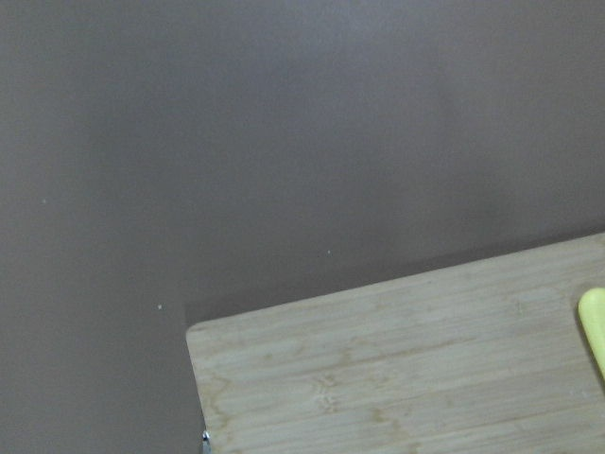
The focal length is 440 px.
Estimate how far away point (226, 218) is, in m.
0.28
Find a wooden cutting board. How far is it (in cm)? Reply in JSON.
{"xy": [463, 358], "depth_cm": 25.3}
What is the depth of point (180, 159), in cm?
27.7
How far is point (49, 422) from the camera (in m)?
0.29
